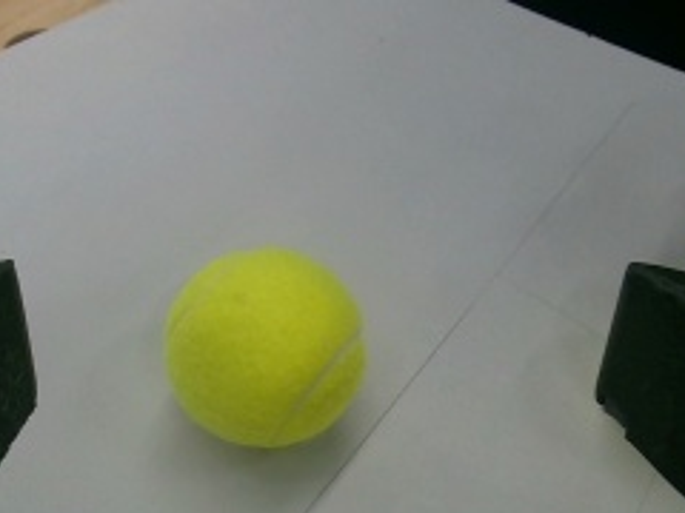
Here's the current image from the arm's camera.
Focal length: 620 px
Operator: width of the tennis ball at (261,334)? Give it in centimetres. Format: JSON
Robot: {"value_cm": 6.1}
